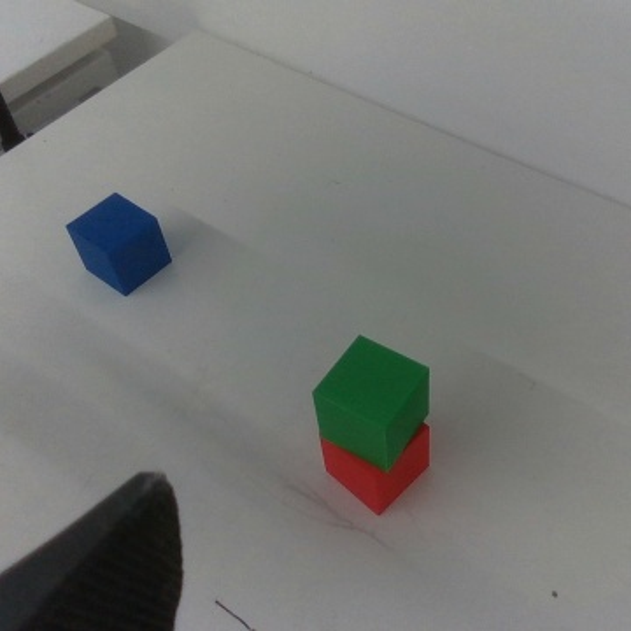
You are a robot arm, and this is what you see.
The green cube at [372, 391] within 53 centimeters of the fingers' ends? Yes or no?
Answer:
yes
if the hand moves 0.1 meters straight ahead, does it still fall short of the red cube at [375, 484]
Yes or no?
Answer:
yes
